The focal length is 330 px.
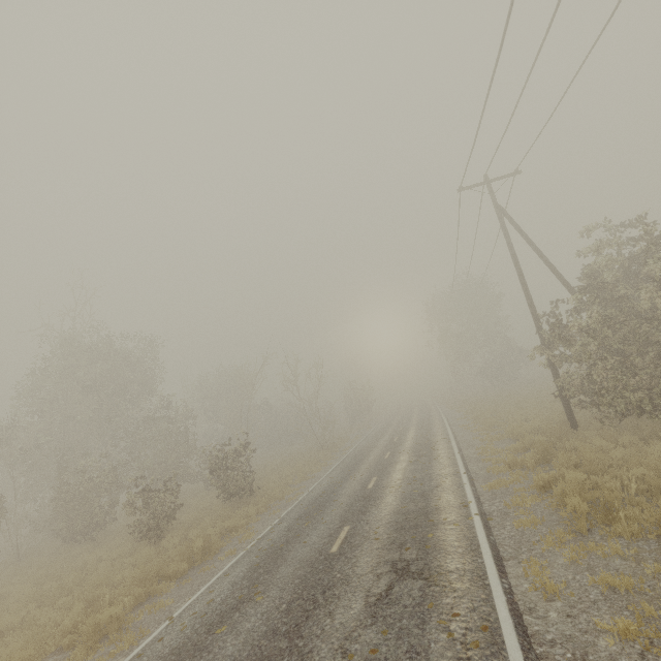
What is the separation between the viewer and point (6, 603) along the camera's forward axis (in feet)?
39.7

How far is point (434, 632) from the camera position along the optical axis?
4941 mm

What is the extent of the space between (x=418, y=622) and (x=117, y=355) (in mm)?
25474

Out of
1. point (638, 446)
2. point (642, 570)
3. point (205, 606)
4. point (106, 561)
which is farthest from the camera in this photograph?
point (106, 561)

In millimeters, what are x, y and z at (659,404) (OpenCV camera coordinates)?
(10357, 2325, 10406)

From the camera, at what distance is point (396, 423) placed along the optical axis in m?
32.4

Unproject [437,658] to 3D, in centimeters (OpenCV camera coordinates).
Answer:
(145, 445, 448)

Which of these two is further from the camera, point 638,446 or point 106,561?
point 106,561

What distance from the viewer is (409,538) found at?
8.06 meters

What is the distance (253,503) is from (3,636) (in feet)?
29.7

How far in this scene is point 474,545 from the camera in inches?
278

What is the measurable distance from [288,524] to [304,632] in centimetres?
651

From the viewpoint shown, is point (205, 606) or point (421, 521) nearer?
point (205, 606)

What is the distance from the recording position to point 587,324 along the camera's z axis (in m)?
11.3

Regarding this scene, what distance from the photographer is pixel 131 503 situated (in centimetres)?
1506

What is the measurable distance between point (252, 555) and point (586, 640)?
850 cm

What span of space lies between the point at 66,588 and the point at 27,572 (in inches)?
282

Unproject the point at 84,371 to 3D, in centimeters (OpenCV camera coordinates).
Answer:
(-1650, 273, 2214)

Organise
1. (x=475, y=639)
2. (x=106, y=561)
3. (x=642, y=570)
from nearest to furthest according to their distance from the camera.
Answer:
1. (x=475, y=639)
2. (x=642, y=570)
3. (x=106, y=561)

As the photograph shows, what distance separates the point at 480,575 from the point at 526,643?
159 centimetres

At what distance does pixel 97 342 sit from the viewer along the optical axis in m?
23.4

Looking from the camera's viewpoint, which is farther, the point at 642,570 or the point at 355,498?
the point at 355,498
